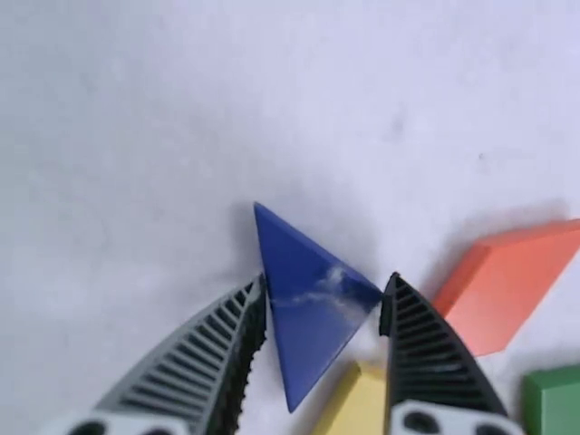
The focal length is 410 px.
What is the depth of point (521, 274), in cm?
12.1
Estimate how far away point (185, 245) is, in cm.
12.3
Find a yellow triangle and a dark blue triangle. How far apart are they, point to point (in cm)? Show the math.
Yellow triangle: at (362, 402), depth: about 12.6 cm
Dark blue triangle: at (299, 263), depth: about 11.5 cm
Difference in the image plane: about 4.8 cm
Depth difference = 12.6 - 11.5 = 1.1 cm
Straight-line distance = sqrt(difference in the image plane^2 + depth difference^2) = sqrt(4.8^2 + 1.1^2) = 4.9 cm
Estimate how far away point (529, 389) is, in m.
0.135
